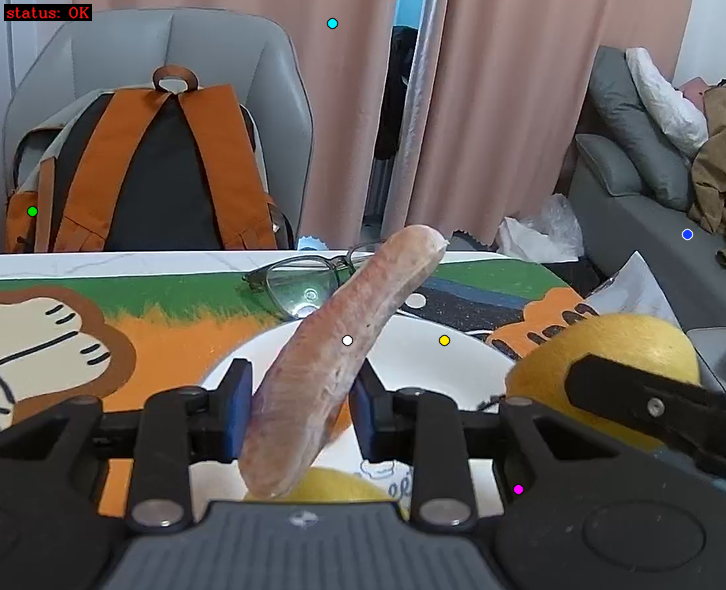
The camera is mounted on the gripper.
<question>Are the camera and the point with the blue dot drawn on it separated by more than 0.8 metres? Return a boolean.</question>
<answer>True</answer>
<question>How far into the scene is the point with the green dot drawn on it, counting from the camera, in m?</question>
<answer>0.506 metres</answer>
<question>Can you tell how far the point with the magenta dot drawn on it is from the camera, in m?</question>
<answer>0.080 metres</answer>
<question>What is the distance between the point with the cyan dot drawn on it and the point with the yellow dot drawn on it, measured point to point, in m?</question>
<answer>1.246 metres</answer>
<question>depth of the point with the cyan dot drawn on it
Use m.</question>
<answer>1.243 metres</answer>
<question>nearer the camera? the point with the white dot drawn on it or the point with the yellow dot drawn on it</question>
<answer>The point with the white dot drawn on it</answer>
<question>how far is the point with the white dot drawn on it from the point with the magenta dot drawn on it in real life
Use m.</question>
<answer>0.059 metres</answer>
